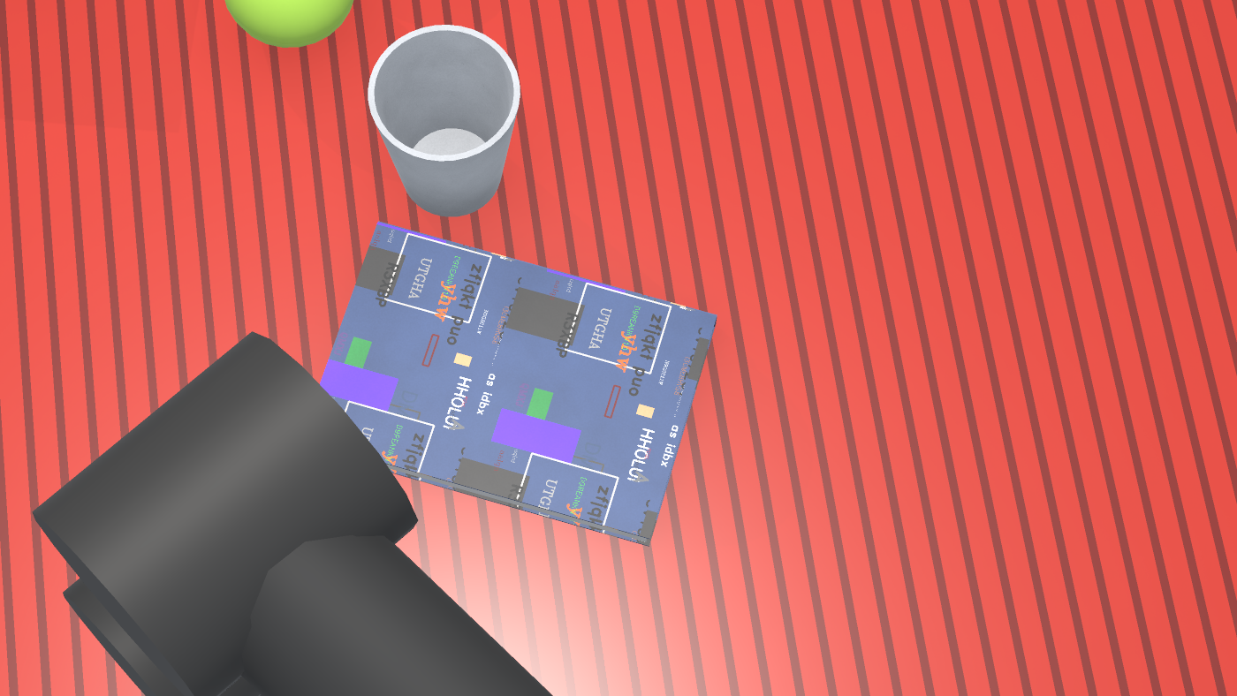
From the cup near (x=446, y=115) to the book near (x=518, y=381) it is 0.5 ft.
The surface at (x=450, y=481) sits 4.0 ft from the camera.
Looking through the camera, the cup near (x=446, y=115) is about 4.3 ft away.
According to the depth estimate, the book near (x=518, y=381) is 4.1 ft from the camera.
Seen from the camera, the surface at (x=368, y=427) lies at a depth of 4.1 ft.
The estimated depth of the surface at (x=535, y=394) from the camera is 4.1 ft.
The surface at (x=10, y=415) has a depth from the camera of 4.1 ft.
